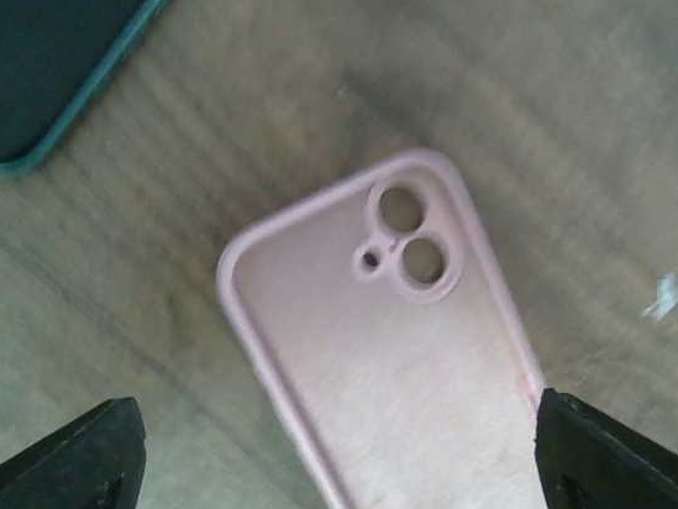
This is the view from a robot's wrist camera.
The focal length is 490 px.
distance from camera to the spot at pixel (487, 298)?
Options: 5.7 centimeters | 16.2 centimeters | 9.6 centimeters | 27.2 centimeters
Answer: 16.2 centimeters
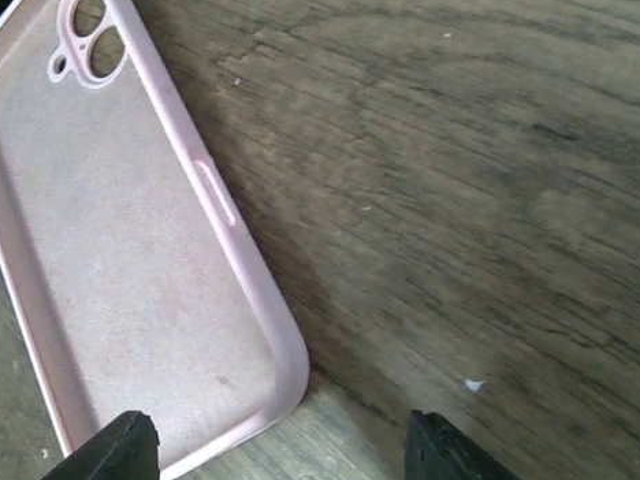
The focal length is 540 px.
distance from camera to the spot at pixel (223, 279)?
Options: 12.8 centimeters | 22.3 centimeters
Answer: 12.8 centimeters
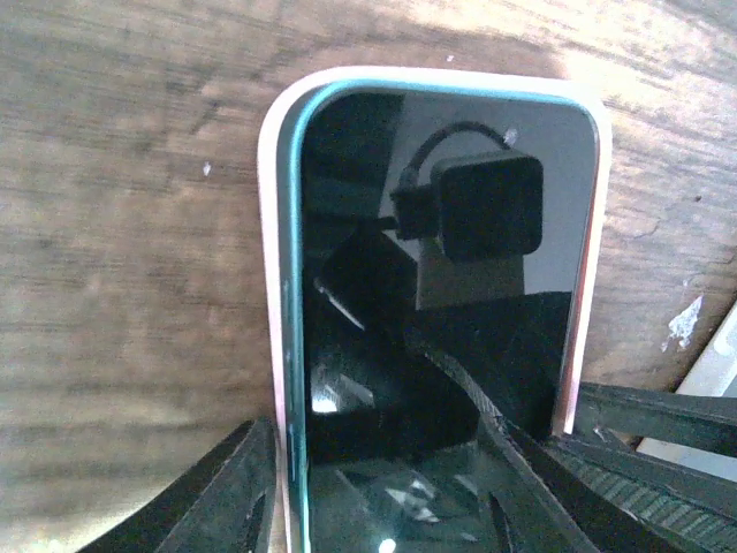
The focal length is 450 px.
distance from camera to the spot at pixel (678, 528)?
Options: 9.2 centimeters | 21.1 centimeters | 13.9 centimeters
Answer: 9.2 centimeters
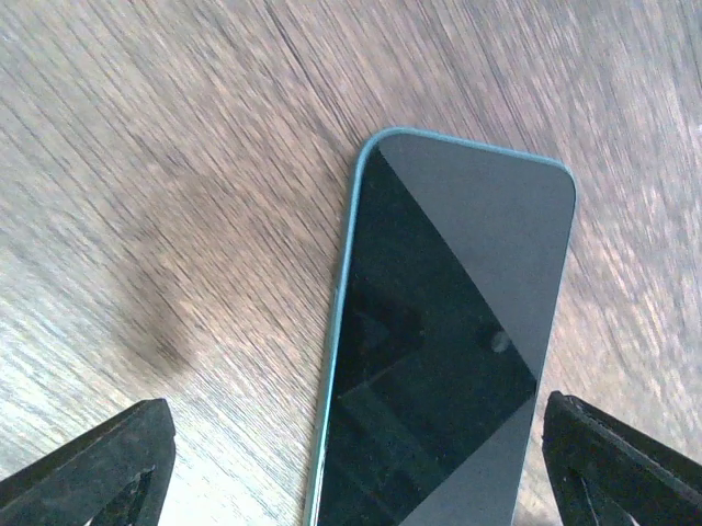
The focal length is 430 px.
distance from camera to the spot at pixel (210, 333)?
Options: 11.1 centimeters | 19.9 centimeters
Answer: 11.1 centimeters
